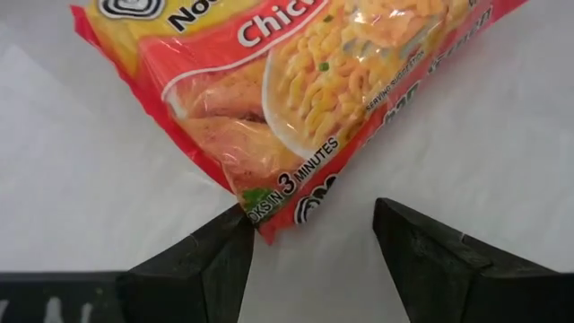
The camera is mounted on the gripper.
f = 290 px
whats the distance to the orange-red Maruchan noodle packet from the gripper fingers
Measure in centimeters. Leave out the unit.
5.3

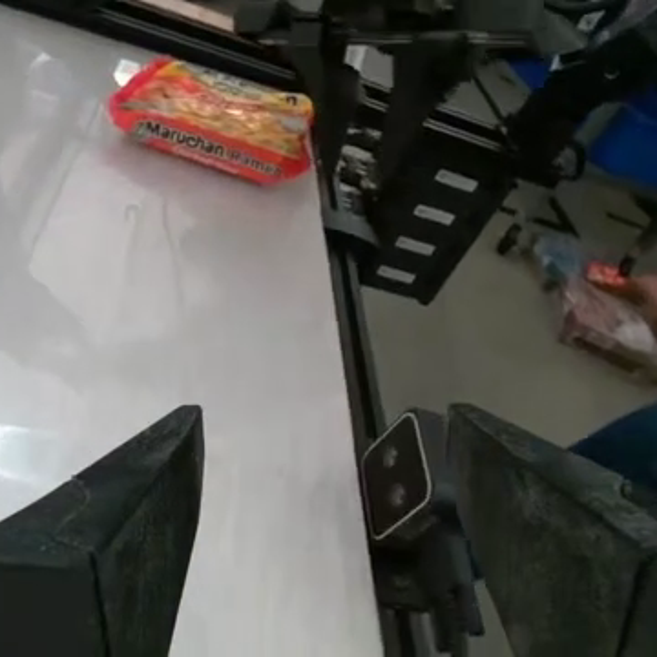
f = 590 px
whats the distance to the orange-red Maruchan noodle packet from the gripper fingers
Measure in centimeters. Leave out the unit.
32.8

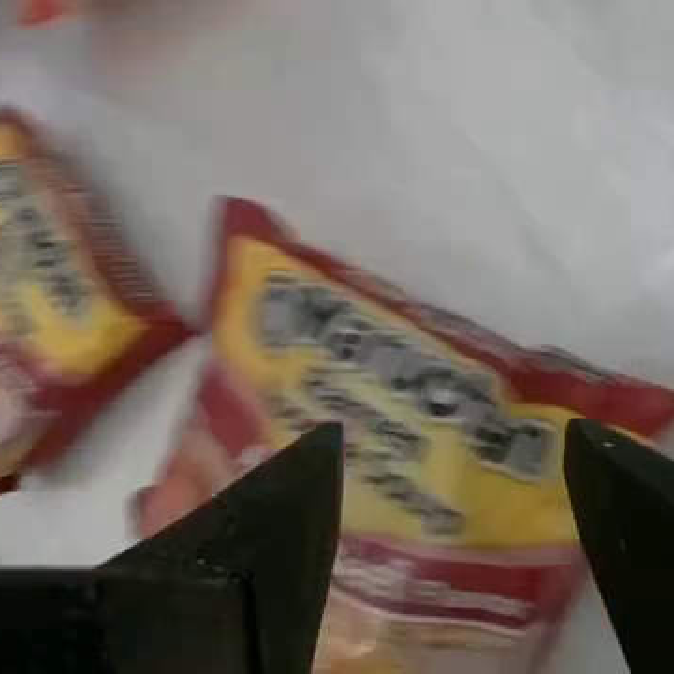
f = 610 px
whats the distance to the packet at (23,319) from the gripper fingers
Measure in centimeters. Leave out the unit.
18.8

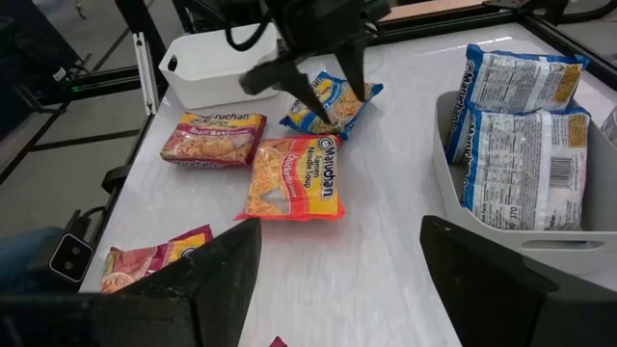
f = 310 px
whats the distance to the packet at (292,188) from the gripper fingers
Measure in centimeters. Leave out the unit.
25.4

